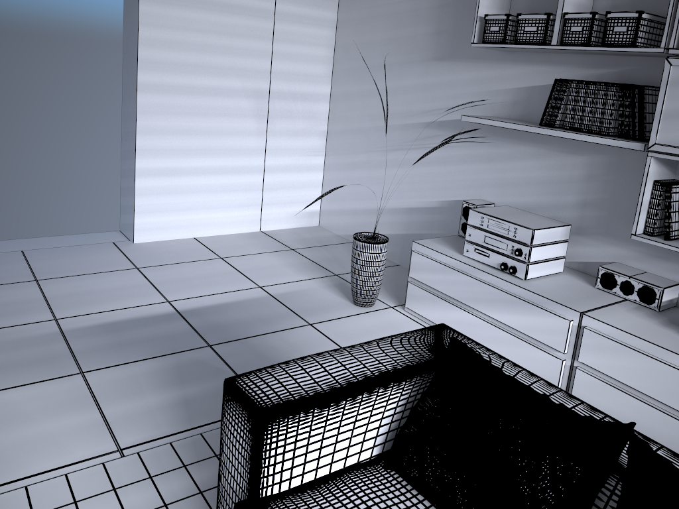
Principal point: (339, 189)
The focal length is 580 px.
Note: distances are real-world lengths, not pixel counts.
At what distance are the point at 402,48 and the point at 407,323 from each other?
2054mm

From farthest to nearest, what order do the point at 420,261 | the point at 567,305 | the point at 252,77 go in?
the point at 252,77 > the point at 420,261 > the point at 567,305

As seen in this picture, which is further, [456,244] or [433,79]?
[433,79]

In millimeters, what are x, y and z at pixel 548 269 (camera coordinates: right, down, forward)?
(1103, 421, 3081)

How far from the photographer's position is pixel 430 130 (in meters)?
4.14

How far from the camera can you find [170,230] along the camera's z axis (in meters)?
4.53

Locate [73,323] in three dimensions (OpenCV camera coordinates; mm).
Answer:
(-1386, 699, 3043)

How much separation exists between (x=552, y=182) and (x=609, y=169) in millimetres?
353

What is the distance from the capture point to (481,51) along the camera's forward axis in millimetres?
3736

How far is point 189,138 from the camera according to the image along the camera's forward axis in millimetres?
4459

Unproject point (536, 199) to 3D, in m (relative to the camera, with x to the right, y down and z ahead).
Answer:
(1.16, 0.06, 3.45)

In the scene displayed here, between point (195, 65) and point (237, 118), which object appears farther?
point (237, 118)

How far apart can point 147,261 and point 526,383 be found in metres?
2.96

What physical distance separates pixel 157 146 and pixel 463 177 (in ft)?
7.33

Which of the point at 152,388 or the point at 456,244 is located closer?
the point at 152,388

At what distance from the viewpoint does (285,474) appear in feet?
5.14

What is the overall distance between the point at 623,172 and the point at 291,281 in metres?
2.13

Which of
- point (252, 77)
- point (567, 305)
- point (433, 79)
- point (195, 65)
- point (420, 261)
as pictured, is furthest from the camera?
point (252, 77)

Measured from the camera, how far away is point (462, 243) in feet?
11.7

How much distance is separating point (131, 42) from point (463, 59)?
2.35m

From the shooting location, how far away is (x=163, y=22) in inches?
164

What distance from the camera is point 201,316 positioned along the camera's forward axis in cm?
327

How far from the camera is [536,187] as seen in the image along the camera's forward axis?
11.3 ft
